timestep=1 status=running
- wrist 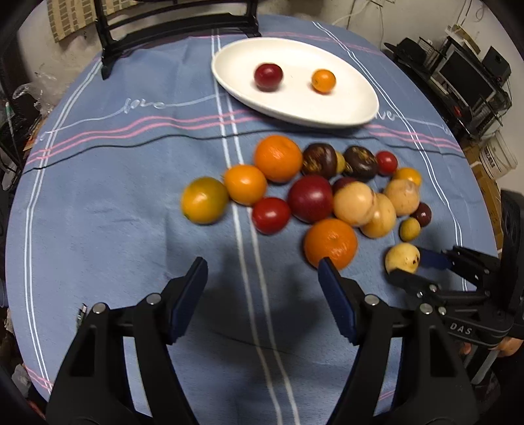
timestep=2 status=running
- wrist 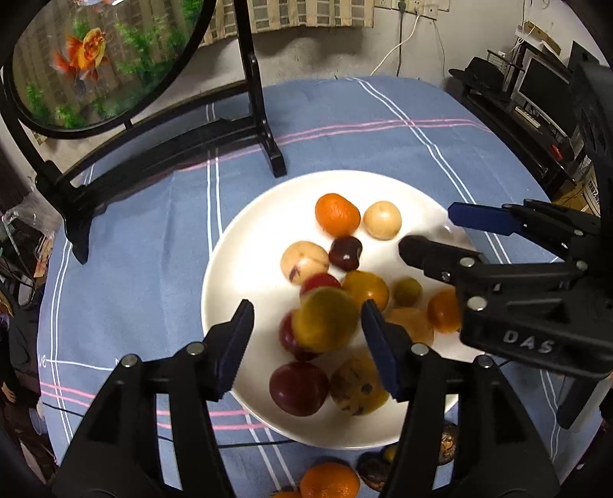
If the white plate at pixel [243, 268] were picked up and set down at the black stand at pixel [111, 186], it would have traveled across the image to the left.
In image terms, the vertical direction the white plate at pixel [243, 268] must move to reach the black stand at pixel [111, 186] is up.
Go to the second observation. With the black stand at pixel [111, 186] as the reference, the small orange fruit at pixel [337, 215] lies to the right in the picture.
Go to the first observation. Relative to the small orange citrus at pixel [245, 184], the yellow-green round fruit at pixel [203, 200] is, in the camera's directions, 3 cm left, 1 cm down and 1 cm back.
